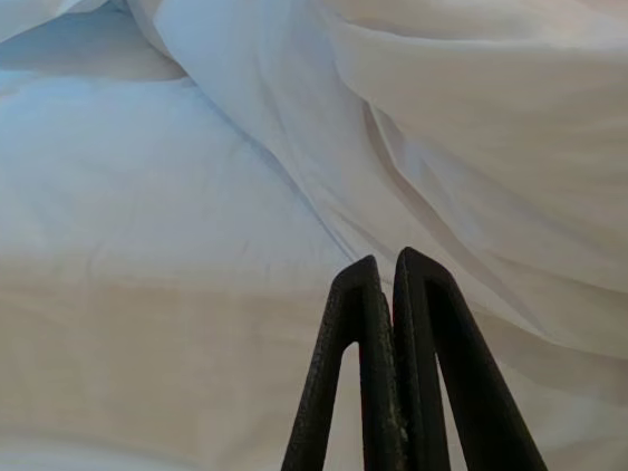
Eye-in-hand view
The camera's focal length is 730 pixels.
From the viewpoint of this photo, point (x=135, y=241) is 48.2 centimeters away.
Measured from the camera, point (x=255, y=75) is 48.9 centimeters away.
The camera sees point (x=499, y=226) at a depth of 35.3 centimeters.
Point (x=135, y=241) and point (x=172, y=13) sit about 18.5 centimeters from each other.
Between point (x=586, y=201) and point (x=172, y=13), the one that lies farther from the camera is point (x=172, y=13).
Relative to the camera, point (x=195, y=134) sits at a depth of 52.4 centimeters.
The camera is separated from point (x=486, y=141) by 30.3 centimeters.
